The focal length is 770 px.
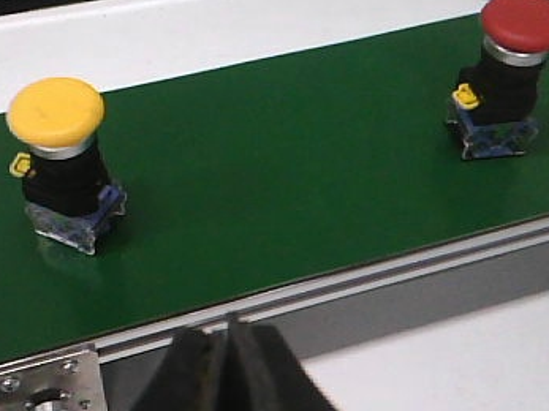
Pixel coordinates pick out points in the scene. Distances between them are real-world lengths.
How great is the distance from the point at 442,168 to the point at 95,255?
174 millimetres

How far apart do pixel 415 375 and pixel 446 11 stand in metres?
0.304

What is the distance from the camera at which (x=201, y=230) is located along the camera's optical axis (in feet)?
1.181

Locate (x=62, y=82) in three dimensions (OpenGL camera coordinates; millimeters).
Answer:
(-85, 49, -305)

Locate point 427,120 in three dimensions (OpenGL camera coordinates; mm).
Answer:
(80, 44, -414)

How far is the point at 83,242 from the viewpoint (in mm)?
343

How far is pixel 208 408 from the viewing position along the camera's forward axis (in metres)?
0.093

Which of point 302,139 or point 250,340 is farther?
point 302,139

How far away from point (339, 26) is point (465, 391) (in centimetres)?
29.1

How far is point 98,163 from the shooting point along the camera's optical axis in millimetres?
322

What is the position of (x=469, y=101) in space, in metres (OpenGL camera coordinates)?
(0.092, 0.049, -0.375)

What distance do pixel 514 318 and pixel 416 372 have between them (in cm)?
6.4

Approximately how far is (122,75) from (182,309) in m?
0.247

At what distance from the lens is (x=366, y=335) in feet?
1.327

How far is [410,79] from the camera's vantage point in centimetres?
43.5

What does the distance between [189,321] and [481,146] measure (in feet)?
0.551

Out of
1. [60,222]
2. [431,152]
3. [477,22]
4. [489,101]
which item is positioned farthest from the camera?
[477,22]

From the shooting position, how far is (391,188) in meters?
0.382

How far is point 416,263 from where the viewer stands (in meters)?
0.362

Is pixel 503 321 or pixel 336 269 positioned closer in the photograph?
pixel 336 269

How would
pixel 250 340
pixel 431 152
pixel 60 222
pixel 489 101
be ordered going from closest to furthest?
pixel 250 340, pixel 60 222, pixel 489 101, pixel 431 152

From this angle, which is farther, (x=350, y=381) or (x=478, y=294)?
(x=478, y=294)

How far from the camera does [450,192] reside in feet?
1.252
